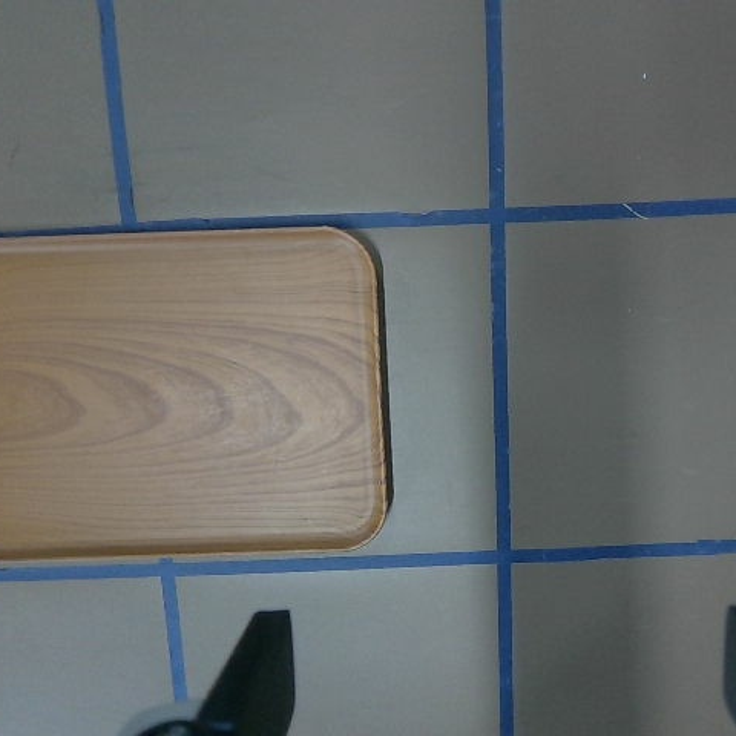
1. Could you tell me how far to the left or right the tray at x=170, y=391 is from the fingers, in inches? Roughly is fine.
About 8 inches to the left.
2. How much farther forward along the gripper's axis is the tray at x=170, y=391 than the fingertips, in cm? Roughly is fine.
33 centimeters forward.
